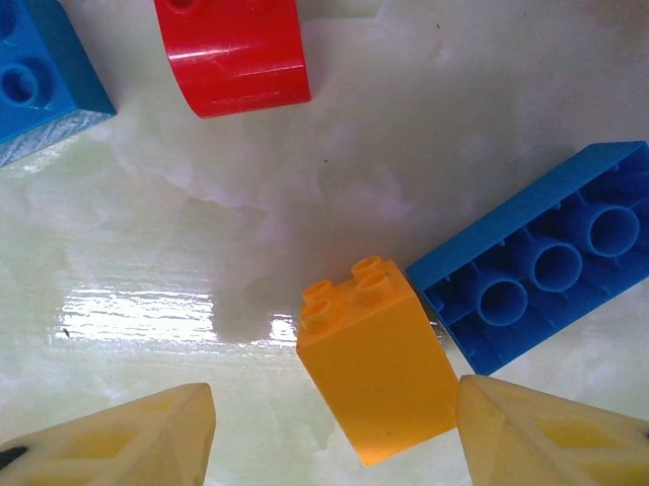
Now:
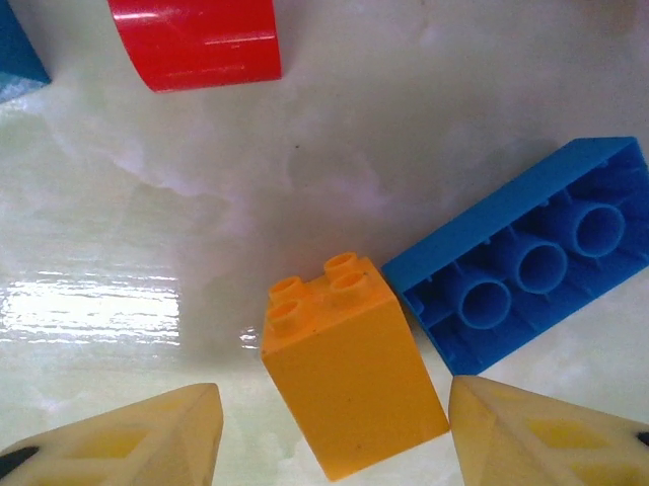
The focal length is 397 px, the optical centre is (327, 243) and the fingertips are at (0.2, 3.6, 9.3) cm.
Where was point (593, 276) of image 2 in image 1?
[611, 275]
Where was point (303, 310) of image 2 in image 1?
[332, 308]
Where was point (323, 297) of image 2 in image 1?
[351, 296]
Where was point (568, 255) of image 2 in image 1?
[583, 255]
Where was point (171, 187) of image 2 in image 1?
[215, 200]
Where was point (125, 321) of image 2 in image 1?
[176, 319]
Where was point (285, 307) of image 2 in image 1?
[316, 306]
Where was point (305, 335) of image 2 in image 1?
[334, 331]
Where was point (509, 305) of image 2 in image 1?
[526, 303]
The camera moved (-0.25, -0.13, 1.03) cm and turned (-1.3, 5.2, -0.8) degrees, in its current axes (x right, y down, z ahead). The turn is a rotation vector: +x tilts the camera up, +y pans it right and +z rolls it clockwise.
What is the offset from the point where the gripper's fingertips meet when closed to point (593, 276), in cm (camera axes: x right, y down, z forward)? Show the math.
Same point in image 1: (611, 275)
Lens distortion: small
With the camera's turn undone = (611, 275) rotated by (1.3, -5.2, 0.8) degrees = (559, 268)
Disparity in x = 559 − 593 = -34 px
Pixels from centre = 559 − 327 = 232 px
Depth = (focal length × move right − pixels from centre × move ahead) / disparity = (397 × (-0.25) − 232 × 1.03) / (-34) = (-99.25 − 238.96) / (-34) = -338.21 / (-34) = 9.9 cm
Right of the camera = (x − centre x) × depth / focal length = (593 − 327) × 9.9 / 397 = 6.6 cm
Down from the camera = (y − centre y) × depth / focal length = (276 − 243) × 9.9 / 397 = 0.8 cm
From the fingertips = (right, down, depth) − fingertips = (6.6, 0.8, 9.9) − (0.2, 3.6, 9.3) = (6.4, -2.8, 0.6) cm
Is that point where the fingertips would close? no
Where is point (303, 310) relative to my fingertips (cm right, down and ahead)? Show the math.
Same point in image 1: (332, 308)
Lens distortion: small
With the camera's turn undone = (332, 308) rotated by (1.3, -5.2, 0.8) degrees = (295, 299)
Disparity in y = 299 − 310 = -11 px
Pixels from centre = 299 − 243 = 56 px
Depth = (focal length × move down − pixels from centre × move ahead) / disparity = (397 × (-0.13) − 56 × 1.03) / (-11) = (-51.61 − 57.68) / (-11) = -109.29 / (-11) = 9.9 cm
Right of the camera = (x − centre x) × depth / focal length = (303 − 327) × 9.9 / 397 = -0.6 cm
Down from the camera = (y − centre y) × depth / focal length = (310 − 243) × 9.9 / 397 = 1.7 cm
From the fingertips = (right, down, depth) − fingertips = (-0.6, 1.7, 9.9) − (0.2, 3.6, 9.3) = (-0.8, -1.9, 0.6) cm
Is that point where the fingertips would close? maybe
